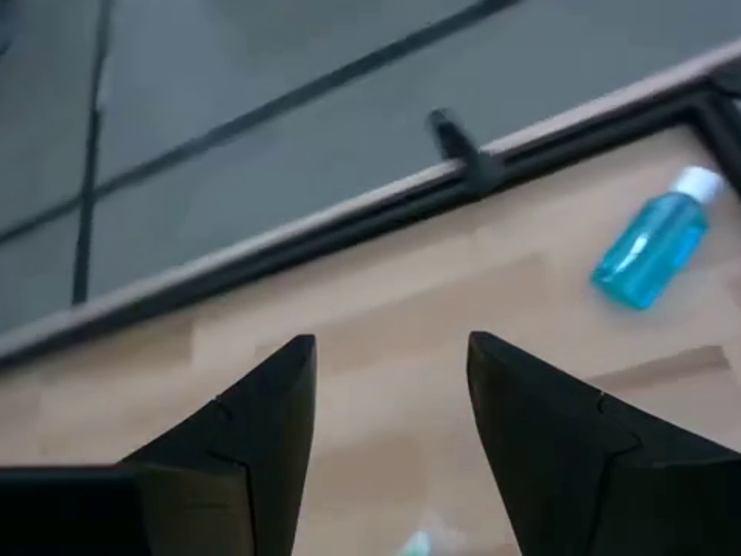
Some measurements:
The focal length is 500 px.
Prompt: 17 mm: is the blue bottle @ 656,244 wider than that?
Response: Yes

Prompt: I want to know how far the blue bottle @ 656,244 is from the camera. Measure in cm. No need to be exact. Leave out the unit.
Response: 29

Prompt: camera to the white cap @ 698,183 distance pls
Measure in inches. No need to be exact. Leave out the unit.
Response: 12

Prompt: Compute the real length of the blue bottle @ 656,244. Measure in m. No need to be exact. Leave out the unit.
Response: 0.10

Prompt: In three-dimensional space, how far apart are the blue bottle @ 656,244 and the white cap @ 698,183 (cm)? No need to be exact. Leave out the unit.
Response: 5

